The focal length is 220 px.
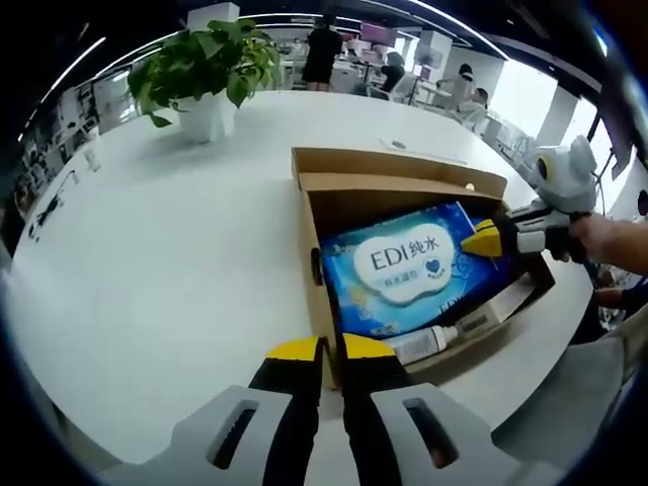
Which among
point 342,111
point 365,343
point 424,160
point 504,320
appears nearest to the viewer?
point 365,343

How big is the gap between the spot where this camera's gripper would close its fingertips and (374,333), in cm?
6.6

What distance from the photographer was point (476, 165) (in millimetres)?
542

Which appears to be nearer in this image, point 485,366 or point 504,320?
point 504,320

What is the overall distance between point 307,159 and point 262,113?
39.6cm

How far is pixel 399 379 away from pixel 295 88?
313.8 centimetres

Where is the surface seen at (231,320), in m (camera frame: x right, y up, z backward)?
(-0.100, -0.079, -0.186)

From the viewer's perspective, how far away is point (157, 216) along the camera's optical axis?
0.252 metres

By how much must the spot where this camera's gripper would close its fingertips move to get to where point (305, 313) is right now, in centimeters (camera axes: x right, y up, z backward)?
(-2.4, -2.1, -7.9)

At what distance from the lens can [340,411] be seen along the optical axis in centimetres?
14.5

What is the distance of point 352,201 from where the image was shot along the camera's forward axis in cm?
20.4

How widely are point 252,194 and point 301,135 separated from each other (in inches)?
9.52

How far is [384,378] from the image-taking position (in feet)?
0.219

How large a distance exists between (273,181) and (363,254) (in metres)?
0.207

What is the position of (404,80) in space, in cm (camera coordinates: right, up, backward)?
(87.2, 193.2, -192.4)

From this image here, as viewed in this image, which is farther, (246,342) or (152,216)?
(152,216)

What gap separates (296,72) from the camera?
214.0 cm

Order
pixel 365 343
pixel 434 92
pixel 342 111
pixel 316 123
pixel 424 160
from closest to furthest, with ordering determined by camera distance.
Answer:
pixel 365 343 → pixel 424 160 → pixel 316 123 → pixel 342 111 → pixel 434 92

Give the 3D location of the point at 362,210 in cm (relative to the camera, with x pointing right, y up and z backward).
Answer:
(3.1, 3.2, -21.4)

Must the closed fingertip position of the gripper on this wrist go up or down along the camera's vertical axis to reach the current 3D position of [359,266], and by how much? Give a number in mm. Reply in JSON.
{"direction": "up", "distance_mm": 27}

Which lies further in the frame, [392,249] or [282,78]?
[282,78]

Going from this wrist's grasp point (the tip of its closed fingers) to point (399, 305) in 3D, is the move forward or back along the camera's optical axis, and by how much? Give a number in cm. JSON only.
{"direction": "forward", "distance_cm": 5.7}

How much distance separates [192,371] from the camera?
14.4 cm

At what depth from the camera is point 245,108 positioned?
1.908ft

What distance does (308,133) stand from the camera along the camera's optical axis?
471mm

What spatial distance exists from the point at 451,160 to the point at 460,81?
322.7cm

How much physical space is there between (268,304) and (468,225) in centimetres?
23.4
